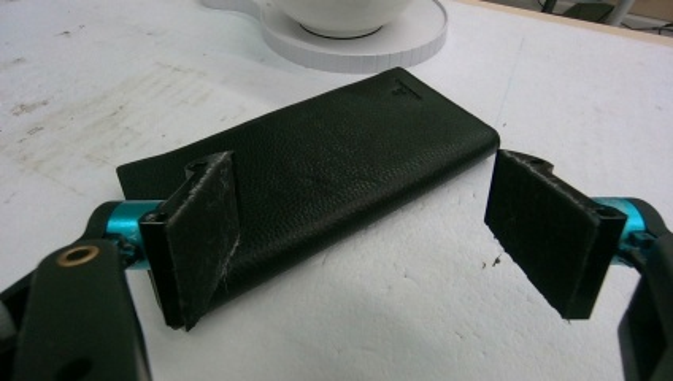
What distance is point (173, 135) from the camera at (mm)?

About 216mm

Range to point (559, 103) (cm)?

About 24.6cm

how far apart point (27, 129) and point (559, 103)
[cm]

About 35.9cm

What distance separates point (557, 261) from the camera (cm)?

About 8.1cm

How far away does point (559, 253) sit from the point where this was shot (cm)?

About 8.1cm

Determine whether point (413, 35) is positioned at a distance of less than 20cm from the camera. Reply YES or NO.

NO

